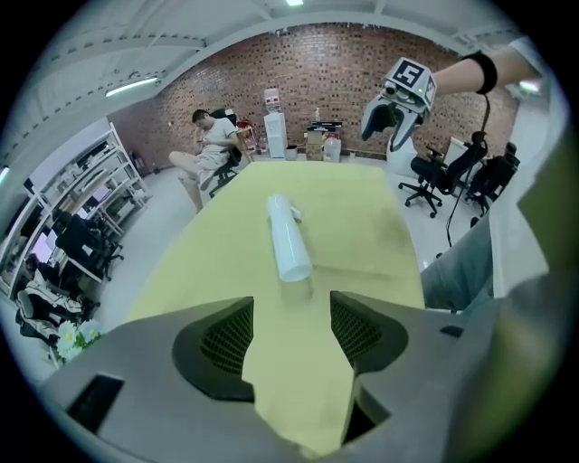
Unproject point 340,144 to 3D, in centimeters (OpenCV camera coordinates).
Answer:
(75.6, -129.6, 181.6)

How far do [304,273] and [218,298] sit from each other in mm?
158

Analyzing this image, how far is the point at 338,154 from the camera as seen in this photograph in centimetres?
191.5

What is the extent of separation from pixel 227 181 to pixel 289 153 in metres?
1.22

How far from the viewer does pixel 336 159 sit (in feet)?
6.45

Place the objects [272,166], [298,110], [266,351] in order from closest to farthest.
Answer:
[266,351]
[272,166]
[298,110]

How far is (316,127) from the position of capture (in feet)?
5.92

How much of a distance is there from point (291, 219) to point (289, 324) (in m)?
0.18

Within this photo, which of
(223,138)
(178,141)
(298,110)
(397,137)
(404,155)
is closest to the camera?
(397,137)

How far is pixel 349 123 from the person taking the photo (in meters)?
1.93

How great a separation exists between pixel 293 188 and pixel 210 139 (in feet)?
5.45

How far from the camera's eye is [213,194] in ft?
5.84

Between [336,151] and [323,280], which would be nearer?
[323,280]

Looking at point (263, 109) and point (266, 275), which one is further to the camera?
point (263, 109)

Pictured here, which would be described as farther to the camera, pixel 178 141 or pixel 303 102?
pixel 178 141

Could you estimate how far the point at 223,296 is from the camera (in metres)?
0.21

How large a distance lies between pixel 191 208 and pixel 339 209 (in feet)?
7.03

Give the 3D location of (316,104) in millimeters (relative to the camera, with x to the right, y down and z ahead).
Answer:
(433, -2150, 1839)

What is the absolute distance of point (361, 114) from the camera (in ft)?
5.77

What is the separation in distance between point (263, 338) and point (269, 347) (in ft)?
0.05

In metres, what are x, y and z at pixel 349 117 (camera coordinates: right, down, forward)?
(1.013, -1.939, 1.854)

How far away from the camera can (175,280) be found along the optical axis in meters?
0.23

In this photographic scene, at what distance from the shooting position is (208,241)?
0.30 meters
